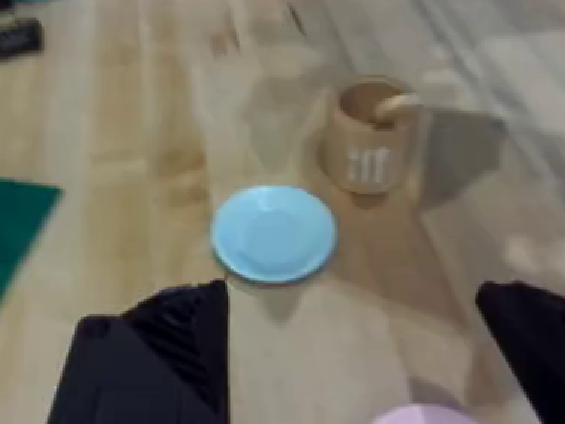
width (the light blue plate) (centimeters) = 8.0
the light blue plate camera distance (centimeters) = 36.6
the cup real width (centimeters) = 5.7
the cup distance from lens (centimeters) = 37.2
